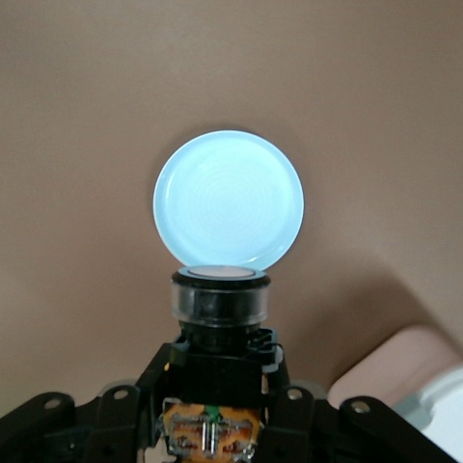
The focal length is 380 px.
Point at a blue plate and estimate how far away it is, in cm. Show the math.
Pixel: (228, 198)
Edges: (153, 194), (304, 204)
Apparent size = sqrt((304 - 153)^2 + (204 - 194)^2) = 151 px
Actual size ≈ 18.8 cm
Distance from the camera = focal length * actual size / apparent size = 380 * 18.8 / 151 = 47.3 cm
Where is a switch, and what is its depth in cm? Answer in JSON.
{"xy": [219, 319], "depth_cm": 12.5}
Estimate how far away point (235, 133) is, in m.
0.442
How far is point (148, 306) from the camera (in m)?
0.518
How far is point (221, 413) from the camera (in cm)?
12.3
